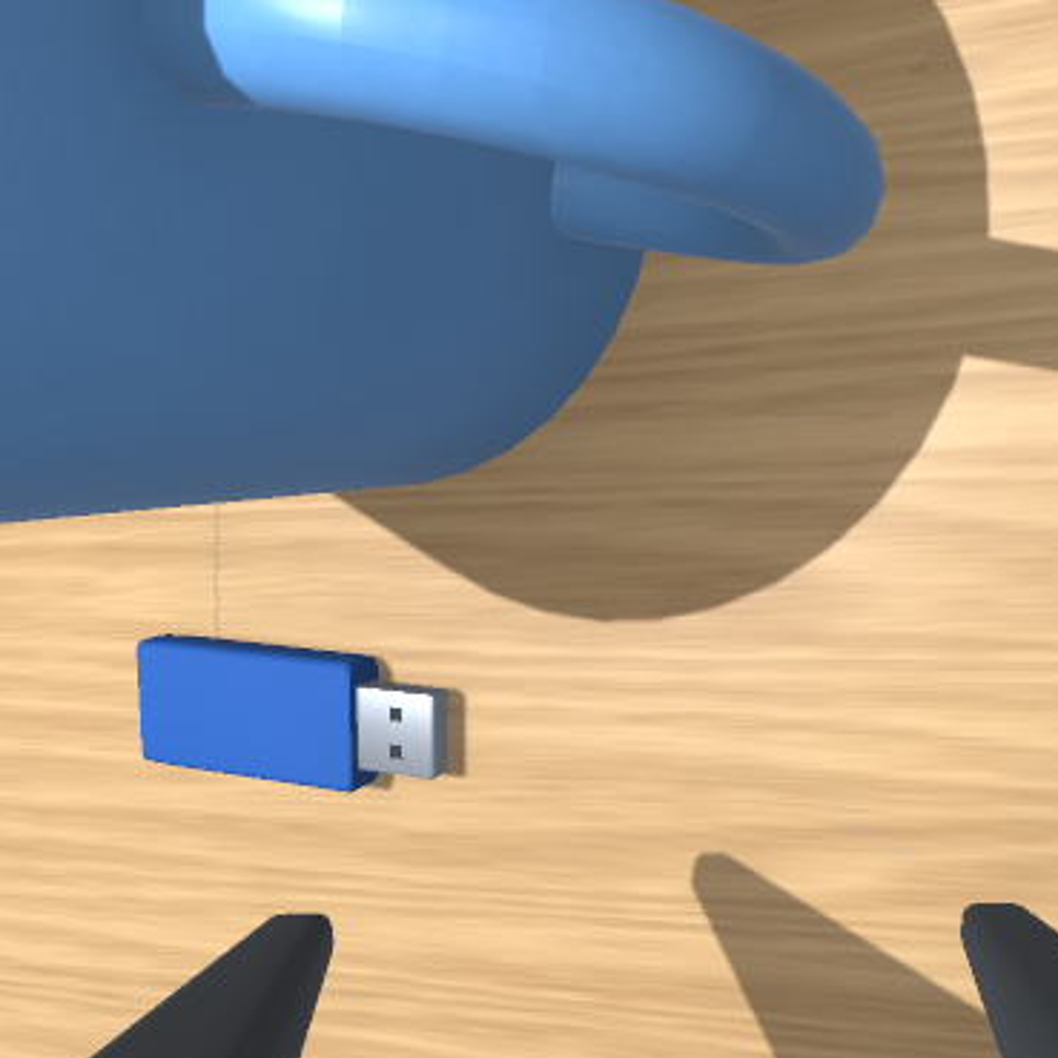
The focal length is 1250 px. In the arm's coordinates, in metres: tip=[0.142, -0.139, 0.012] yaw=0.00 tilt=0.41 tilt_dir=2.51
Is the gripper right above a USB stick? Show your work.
USB stick: pixel (285, 712)
Where the gripper would land: (775, 779)
Error right in the image: about -0.068 m
Error up in the image: about 0.006 m
Image right, in the arm's axes = (cos(yaw), sin(yaw)) = (cos(0.00), sin(0.00)) = (1.000, 0.000)
Image up, in the arm's axes = (-sin(yaw), cos(yaw)) = (0.000, 1.000)
Move = error right * image right + error up * image up = -0.068 * (1.000, 0.000) + 0.006 * (0.000, 1.000) = (-0.068, 0.006) m
Goal = tip + move = (0.142, -0.139) + (-0.068, 0.006) = (0.074, -0.133) m
Distance to move = sqrt((-0.068)^2 + 0.006^2) = 0.068 m
Lined up (within 0.02 m)? 0.068 >= 0.02, so no
